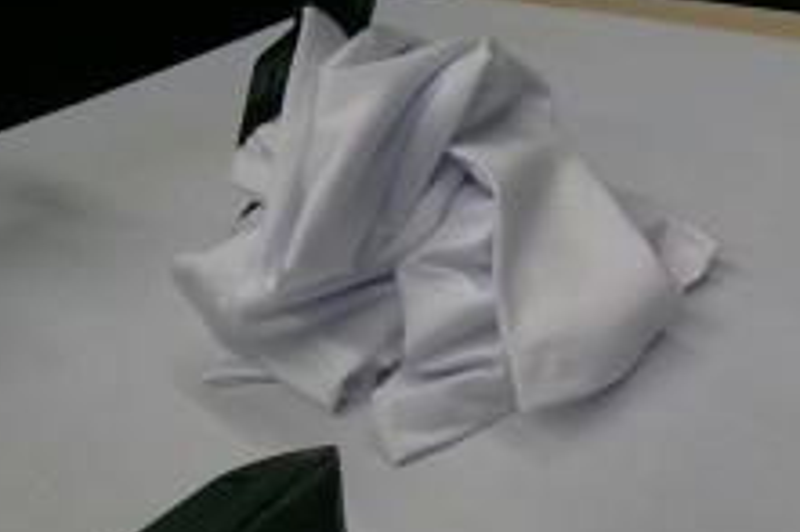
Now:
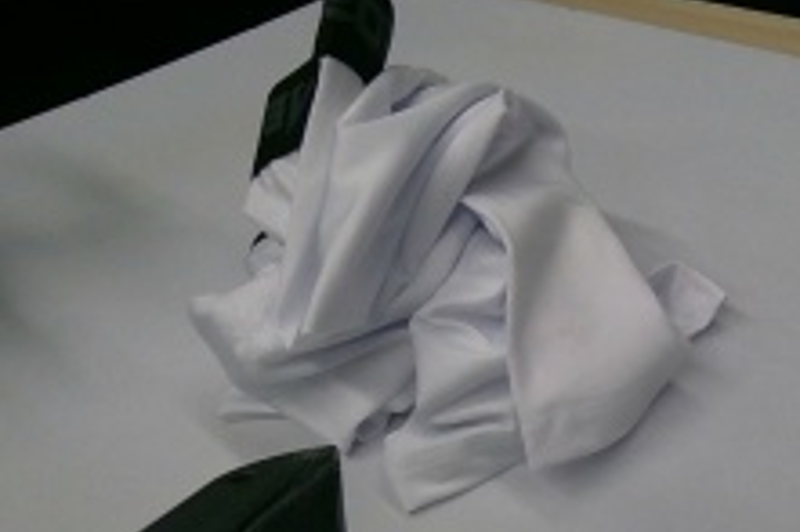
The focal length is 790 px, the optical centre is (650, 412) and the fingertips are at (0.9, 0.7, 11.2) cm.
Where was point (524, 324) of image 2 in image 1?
[512, 267]
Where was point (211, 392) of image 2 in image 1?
[198, 360]
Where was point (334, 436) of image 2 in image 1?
[321, 393]
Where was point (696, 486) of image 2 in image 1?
[693, 428]
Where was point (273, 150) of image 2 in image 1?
[257, 116]
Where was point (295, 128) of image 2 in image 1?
[278, 94]
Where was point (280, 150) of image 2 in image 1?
[265, 115]
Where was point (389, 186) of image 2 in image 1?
[372, 130]
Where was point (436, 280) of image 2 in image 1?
[423, 231]
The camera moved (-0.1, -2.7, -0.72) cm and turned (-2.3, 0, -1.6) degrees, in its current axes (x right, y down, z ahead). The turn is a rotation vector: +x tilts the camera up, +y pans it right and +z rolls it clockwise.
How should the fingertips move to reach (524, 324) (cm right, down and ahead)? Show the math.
Match in image 1: (512, 267)
Lens distortion: small
Corrected for the turn = (512, 267) rotated by (2.3, 0, 1.6) degrees = (515, 230)
Disparity in y = 230 − 324 = -94 px
Pixels from centre = 230 − 412 = -182 px
Depth = (focal length × move down − pixels from centre × move ahead) / disparity = (790 × (-2.7) − (-182) × (-0.72)) / (-94) = (-2133 − 131.04) / (-94) = -2264.04 / (-94) = 24.1 cm
Right of the camera = (x − centre x) × depth / focal length = (524 − 650) × 24.1 / 790 = -3.8 cm
Down from the camera = (y − centre y) × depth / focal length = (324 − 412) × 24.1 / 790 = -2.7 cm
From the fingertips = (right, down, depth) − fingertips = (-3.8, -2.7, 24.1) − (0.9, 0.7, 11.2) = (-4.7, -3.4, 12.9) cm
Between the fingers? no
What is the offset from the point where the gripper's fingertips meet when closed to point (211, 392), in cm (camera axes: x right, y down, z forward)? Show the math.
Match in image 1: (198, 360)
Lens distortion: small
Corrected for the turn = (198, 360) rotated by (2.3, 0, 1.6) degrees = (198, 315)
Disparity in y = 315 − 392 = -77 px
Pixels from centre = 315 − 412 = -97 px
Depth = (focal length × move down − pixels from centre × move ahead) / disparity = (790 × (-2.7) − (-97) × (-0.72)) / (-77) = (-2133 − 69.84) / (-77) = -2202.84 / (-77) = 28.6 cm
Right of the camera = (x − centre x) × depth / focal length = (211 − 650) × 28.6 / 790 = -15.9 cm
Down from the camera = (y − centre y) × depth / focal length = (392 − 412) × 28.6 / 790 = -0.7 cm
From the fingertips = (right, down, depth) − fingertips = (-15.9, -0.7, 28.6) − (0.9, 0.7, 11.2) = (-16.8, -1.4, 17.4) cm
Between the fingers? no
